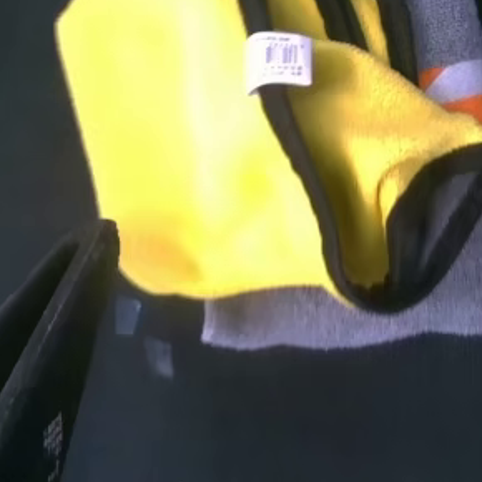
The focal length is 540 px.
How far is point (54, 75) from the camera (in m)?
0.357
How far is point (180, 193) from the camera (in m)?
0.231
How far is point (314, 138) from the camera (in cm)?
19.1
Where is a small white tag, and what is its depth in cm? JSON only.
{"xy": [278, 52], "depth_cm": 17.5}
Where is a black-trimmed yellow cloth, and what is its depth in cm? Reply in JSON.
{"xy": [319, 185], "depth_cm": 18.1}
